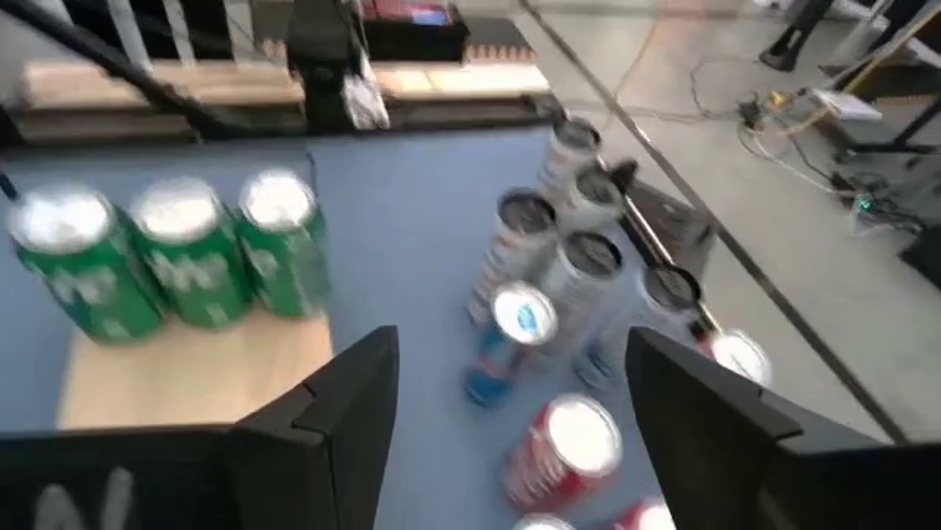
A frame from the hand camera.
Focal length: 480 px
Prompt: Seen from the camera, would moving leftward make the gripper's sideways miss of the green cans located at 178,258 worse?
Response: No

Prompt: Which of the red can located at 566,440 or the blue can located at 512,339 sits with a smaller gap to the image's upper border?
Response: The blue can

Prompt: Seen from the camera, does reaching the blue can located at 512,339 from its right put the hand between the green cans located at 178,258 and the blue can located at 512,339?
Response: No

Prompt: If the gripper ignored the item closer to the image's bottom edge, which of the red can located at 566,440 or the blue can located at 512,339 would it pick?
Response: The blue can

